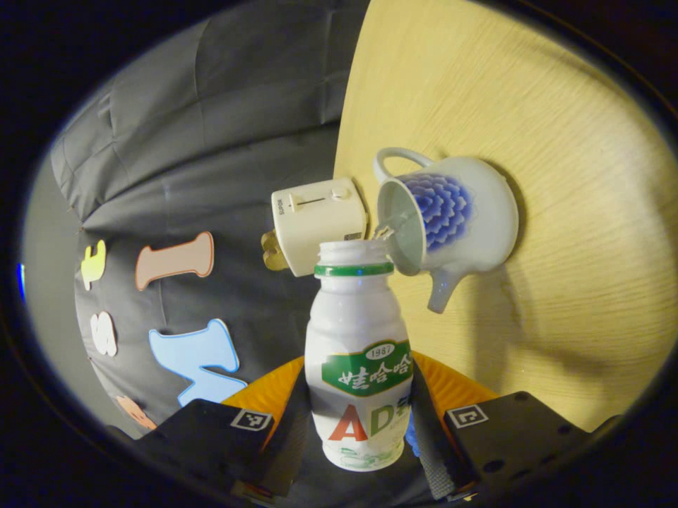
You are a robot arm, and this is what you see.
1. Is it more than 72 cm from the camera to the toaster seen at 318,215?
No.
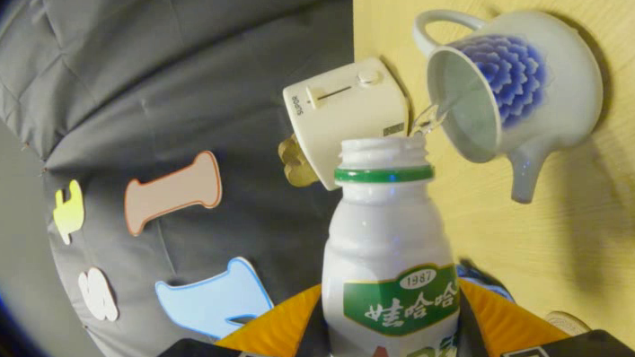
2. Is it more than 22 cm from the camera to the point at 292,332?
No.
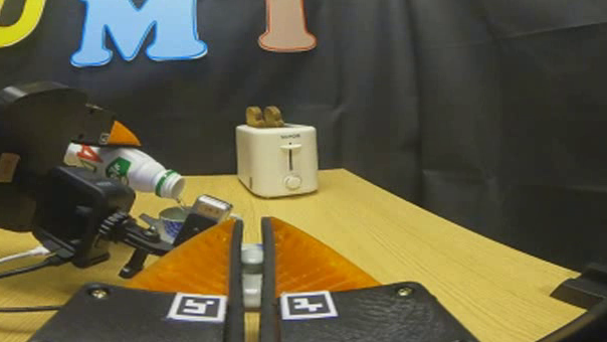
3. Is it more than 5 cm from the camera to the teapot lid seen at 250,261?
Yes.
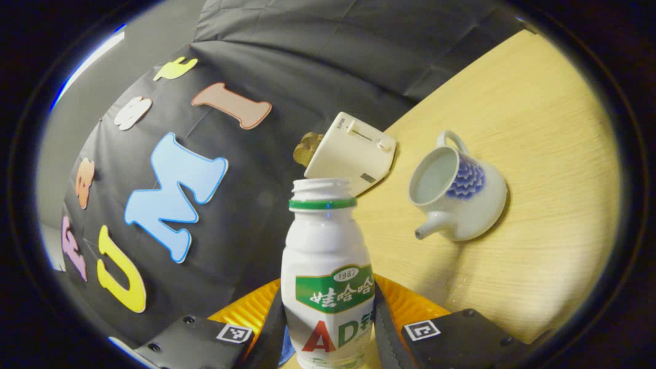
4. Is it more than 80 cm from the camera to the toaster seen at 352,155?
No.
